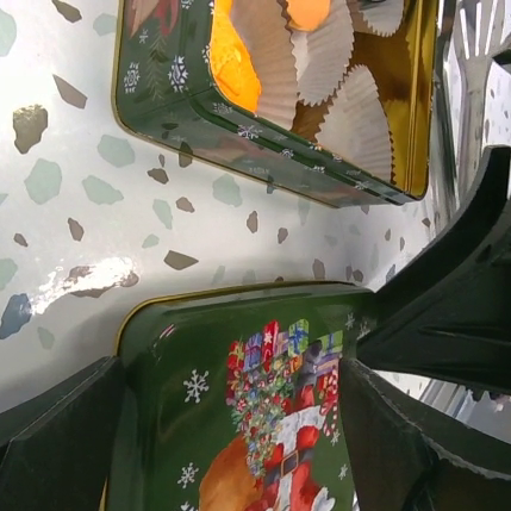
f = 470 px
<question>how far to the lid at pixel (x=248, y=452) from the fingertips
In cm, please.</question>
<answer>5.9 centimeters</answer>
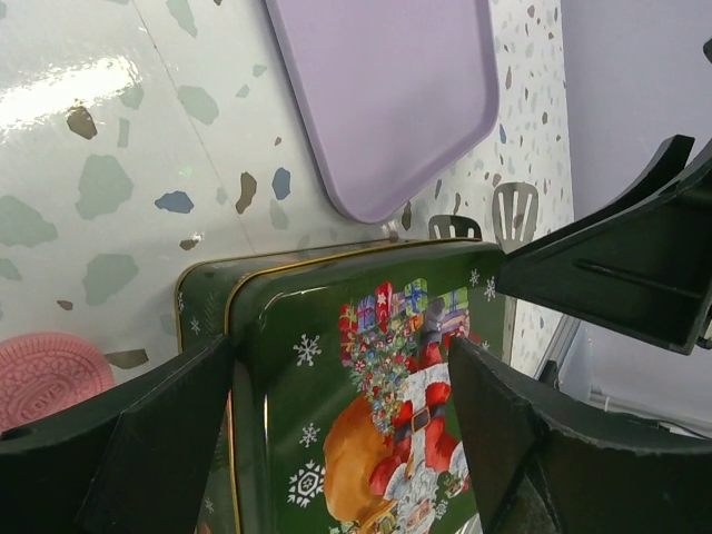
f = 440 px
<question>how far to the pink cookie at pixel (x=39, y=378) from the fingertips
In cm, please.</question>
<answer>10.2 centimeters</answer>
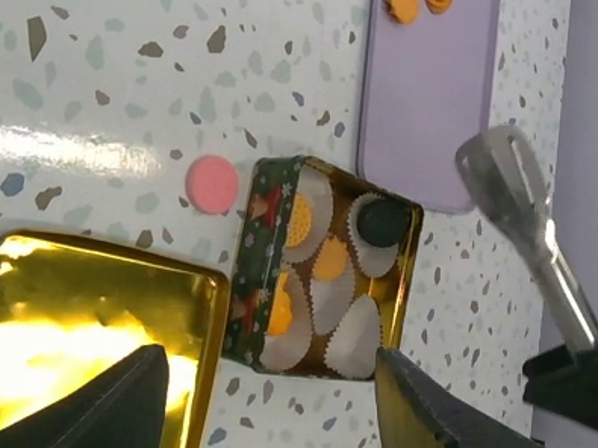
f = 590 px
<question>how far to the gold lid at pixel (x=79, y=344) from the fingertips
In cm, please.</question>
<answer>28.1 centimeters</answer>
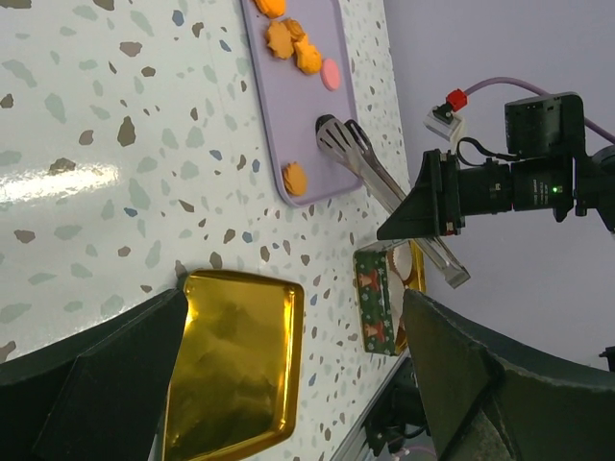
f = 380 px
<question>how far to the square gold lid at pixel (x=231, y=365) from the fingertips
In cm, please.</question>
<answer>25.9 centimeters</answer>
